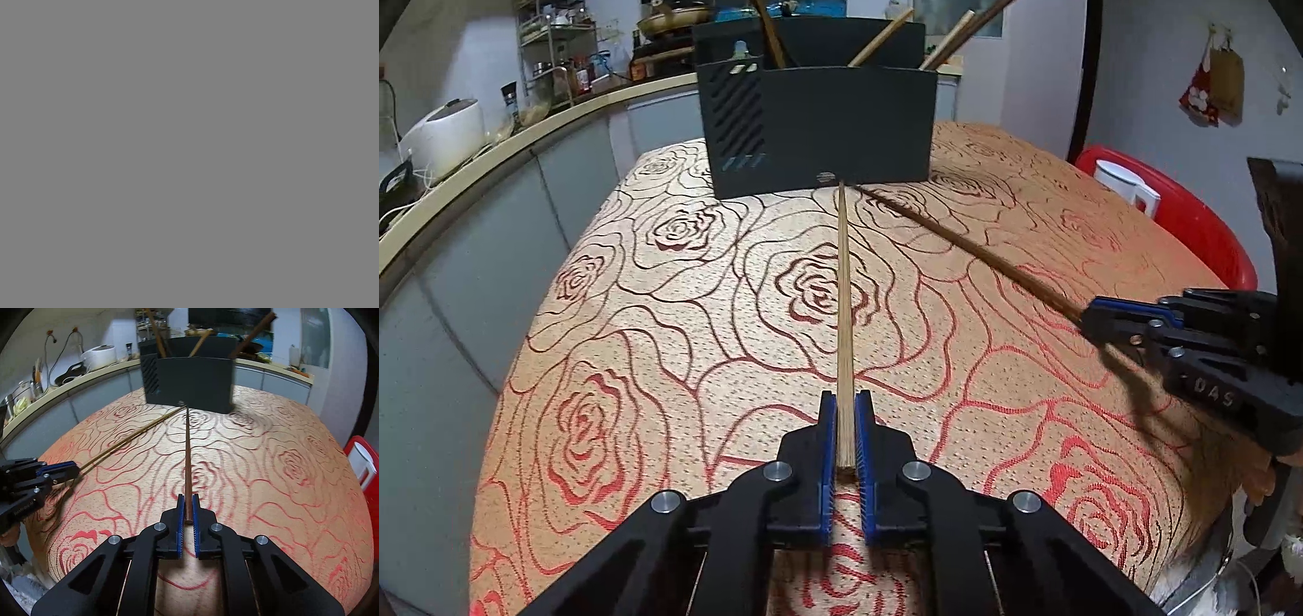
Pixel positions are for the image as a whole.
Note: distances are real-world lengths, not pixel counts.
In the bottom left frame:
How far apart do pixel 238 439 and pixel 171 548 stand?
19.2 cm

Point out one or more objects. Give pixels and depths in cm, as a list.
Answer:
- utensil holder (189, 382): 26.2 cm
- light chopstick (132, 436): 22.1 cm
- dark brown chopstick (187, 455): 18.3 cm

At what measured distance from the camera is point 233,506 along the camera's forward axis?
0.132 metres

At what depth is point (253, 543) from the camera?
0.206ft

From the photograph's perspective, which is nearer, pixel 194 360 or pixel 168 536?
pixel 168 536

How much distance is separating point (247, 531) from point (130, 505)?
114mm

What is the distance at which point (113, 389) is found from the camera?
70.8cm

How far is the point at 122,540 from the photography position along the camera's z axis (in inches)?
2.46

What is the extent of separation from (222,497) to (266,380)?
42.50 inches

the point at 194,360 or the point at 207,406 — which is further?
the point at 207,406

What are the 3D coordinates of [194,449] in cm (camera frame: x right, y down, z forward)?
(0.9, -1.9, 19.6)

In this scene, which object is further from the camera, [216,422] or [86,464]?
[216,422]

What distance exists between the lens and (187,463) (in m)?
0.170

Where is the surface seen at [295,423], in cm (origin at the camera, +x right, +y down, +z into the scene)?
(25.4, -9.4, 26.9)

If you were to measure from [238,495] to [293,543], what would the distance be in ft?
0.256

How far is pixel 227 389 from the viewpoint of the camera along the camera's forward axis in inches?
9.69

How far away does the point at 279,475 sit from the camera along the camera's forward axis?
0.158 m

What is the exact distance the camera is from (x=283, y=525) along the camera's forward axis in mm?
111
